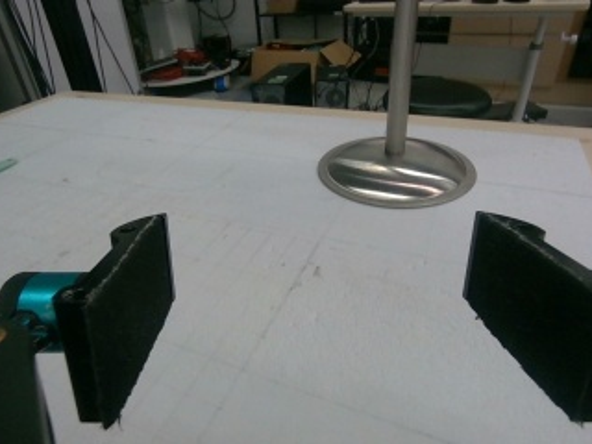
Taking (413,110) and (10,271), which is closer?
(10,271)

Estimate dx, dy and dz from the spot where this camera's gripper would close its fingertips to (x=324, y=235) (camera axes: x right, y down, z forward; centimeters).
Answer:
(1.8, 0.4, 20.1)

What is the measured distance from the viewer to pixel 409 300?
0.253 m

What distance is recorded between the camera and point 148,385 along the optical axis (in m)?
0.209

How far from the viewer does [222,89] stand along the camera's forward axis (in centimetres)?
306.9

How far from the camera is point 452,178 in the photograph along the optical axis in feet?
1.203

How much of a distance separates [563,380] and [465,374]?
0.489 feet

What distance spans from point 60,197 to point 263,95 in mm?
1544

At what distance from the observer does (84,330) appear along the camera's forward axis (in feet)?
0.199

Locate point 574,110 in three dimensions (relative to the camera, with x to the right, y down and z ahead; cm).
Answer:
(157.7, -63.6, 234.1)

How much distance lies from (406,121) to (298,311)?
0.215m

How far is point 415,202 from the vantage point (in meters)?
0.343

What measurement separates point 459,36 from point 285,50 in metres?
1.155

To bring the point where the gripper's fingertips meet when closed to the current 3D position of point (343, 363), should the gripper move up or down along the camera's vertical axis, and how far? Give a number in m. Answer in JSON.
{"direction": "down", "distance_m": 0.070}

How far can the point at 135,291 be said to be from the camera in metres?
0.078

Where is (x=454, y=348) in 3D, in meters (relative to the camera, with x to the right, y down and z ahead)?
(0.086, 0.069, 0.222)

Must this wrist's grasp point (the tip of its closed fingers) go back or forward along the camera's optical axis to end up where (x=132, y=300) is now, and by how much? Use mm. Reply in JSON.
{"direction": "back", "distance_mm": 36}

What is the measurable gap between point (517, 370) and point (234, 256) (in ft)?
0.619

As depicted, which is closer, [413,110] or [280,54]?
[413,110]

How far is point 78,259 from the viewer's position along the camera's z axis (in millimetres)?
302

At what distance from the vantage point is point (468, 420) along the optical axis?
189mm

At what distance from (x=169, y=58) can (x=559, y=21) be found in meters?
2.532

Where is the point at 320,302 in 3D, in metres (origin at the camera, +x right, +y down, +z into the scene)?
(0.015, 0.051, 0.255)

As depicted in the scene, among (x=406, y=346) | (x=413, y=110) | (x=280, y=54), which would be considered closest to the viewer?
(x=406, y=346)

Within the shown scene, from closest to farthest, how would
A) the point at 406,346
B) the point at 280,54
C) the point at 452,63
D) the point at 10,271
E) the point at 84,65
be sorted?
the point at 406,346 → the point at 10,271 → the point at 84,65 → the point at 452,63 → the point at 280,54

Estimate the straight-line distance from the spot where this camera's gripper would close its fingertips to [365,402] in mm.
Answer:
122

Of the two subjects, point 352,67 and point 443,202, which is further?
point 352,67
